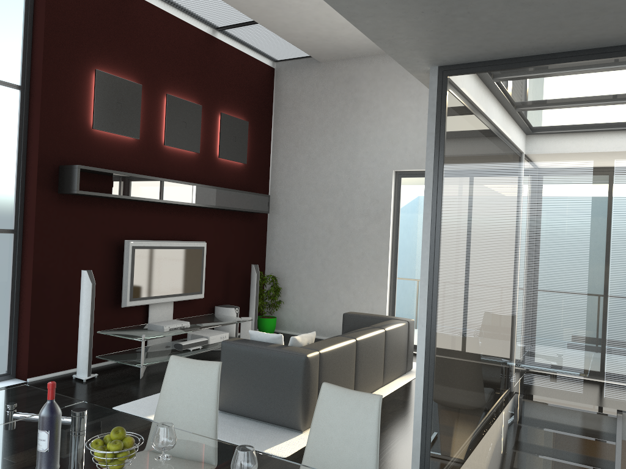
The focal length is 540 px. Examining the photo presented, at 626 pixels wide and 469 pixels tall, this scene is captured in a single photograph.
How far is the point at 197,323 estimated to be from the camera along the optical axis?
714 cm

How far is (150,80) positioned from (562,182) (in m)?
5.53

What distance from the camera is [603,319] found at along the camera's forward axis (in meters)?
2.78

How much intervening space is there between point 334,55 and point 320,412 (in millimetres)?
7049

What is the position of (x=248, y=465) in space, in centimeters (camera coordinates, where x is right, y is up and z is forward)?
(-23, -82, 193)

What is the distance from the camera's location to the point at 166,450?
213 cm

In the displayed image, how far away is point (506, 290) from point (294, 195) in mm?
6267

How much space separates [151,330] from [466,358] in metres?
4.41

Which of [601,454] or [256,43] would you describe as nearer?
[601,454]

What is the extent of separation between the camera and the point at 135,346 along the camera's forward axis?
270 inches

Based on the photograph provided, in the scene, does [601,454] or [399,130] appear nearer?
[601,454]

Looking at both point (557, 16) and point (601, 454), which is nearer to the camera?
point (557, 16)

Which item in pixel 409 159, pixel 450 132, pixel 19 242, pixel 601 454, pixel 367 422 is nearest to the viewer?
pixel 367 422

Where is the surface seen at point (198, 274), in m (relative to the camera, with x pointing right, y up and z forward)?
(-1.60, -0.56, 7.55)

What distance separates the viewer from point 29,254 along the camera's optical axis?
18.6 feet

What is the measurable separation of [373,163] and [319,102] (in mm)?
1451

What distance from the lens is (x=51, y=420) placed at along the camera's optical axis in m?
1.97

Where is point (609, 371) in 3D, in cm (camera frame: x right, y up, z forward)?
(151, -70, 276)

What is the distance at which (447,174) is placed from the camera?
3.20 m

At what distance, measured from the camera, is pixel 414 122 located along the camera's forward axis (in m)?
8.07

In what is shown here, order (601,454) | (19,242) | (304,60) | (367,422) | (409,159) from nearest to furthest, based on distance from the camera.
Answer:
(367,422), (601,454), (19,242), (409,159), (304,60)

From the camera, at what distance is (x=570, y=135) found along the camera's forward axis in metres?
2.88

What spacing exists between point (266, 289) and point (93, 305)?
3.80 meters
